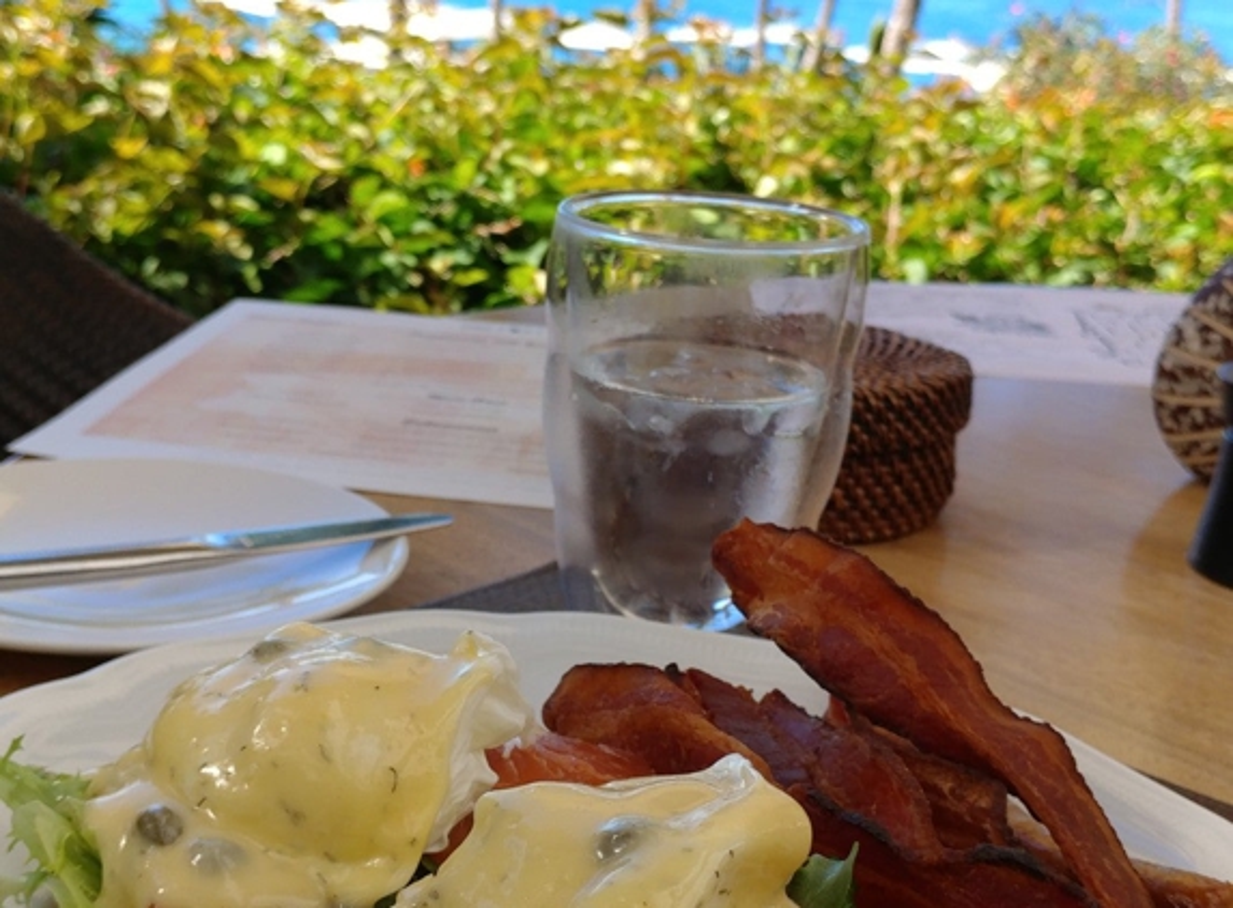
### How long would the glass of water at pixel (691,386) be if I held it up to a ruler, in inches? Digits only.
4.8

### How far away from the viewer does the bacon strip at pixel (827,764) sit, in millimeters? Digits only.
455

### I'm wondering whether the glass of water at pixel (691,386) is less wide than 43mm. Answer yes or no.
No

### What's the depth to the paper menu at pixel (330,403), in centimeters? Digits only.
71.5

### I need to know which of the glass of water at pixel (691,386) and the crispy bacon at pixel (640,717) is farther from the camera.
glass of water

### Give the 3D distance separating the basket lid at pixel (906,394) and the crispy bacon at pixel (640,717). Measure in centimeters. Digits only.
19.6

